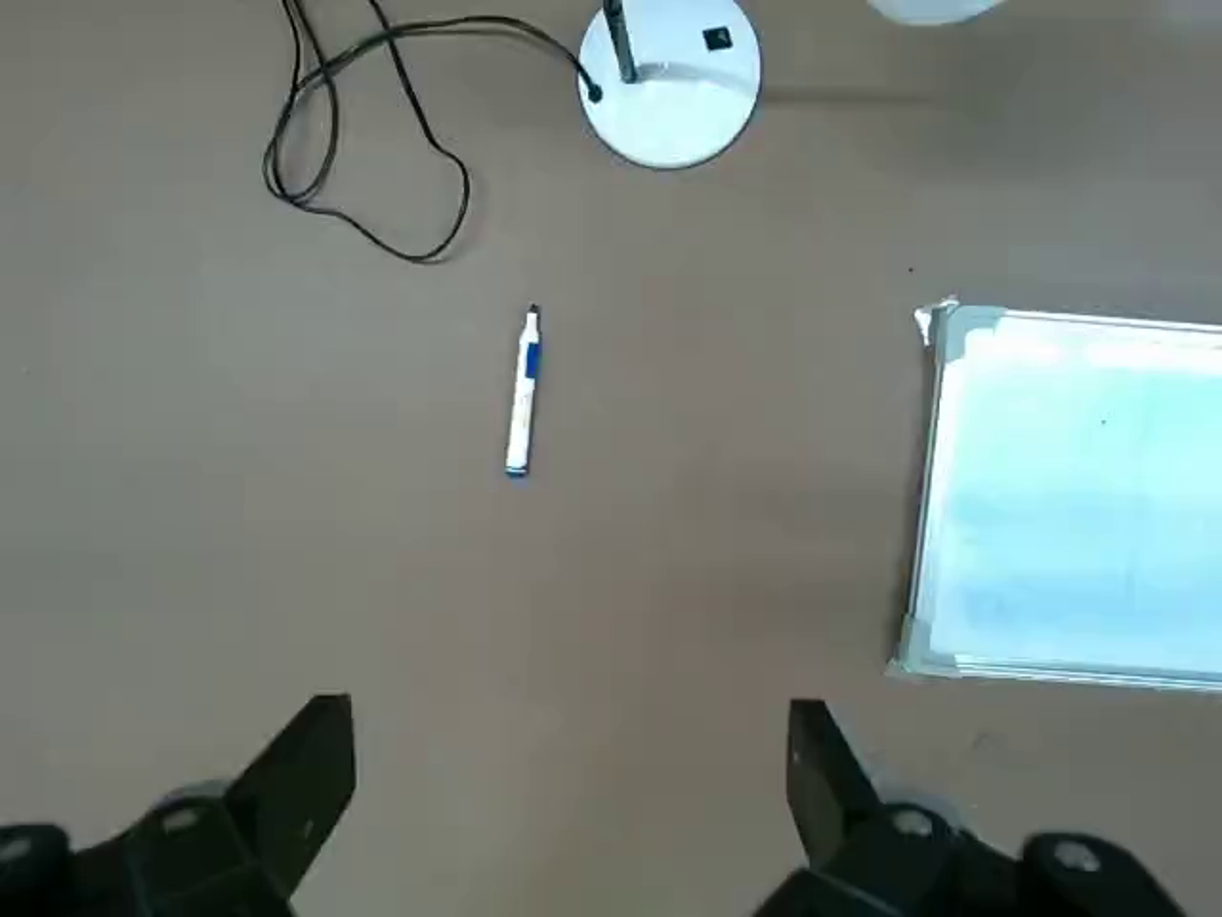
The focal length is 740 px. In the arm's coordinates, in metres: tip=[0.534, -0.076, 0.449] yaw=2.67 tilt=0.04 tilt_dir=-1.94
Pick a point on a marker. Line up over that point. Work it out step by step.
Marker: pixel (522, 394)
Spot straight below the gripper: (616, 486)
Offset right in the image ≈ -0.074 m
Offset up in the image ≈ 0.075 m
Image right, in the arm's axes = (cos(yaw), sin(yaw)) = (cos(2.67), sin(2.67)) = (-0.891, 0.454)
Image up, in the arm's axes = (-sin(yaw), cos(yaw)) = (-0.454, -0.891)
Move = offset right · image right + offset up · image up = -0.074 · (-0.891, 0.454) + 0.075 · (-0.454, -0.891) = (0.032, -0.100) m
New position = tip + move = (0.534, -0.076) + (0.032, -0.100) = (0.566, -0.176) m
Length of the move = √(0.032² + (-0.100)²) = 0.105 m
Already lined up (within 0.02 m)? 0.105 ≥ 0.02, so no
